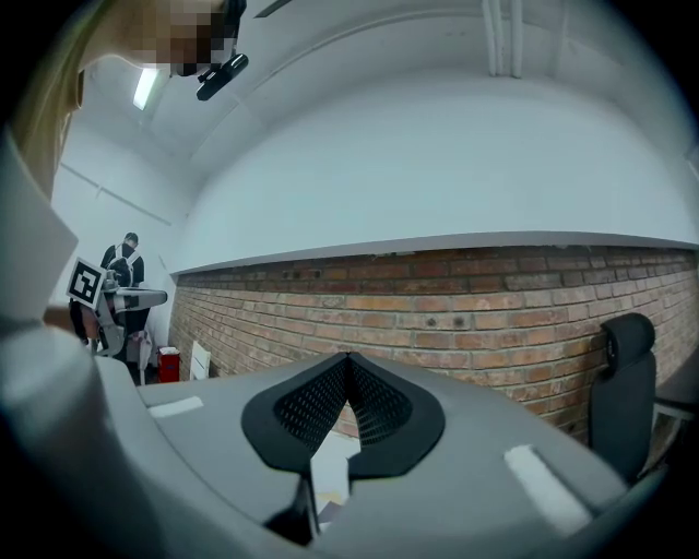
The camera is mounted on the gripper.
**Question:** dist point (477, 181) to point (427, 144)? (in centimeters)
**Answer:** ~26.0 cm

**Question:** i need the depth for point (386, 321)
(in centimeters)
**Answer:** Roughly 53.1 cm from the viewpoint.

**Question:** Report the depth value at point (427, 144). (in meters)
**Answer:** It's roughly 0.506 m from the lens.

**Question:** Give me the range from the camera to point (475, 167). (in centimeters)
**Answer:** That's 40.8 cm.

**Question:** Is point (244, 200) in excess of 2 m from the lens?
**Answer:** nope

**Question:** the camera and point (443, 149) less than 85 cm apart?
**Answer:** yep

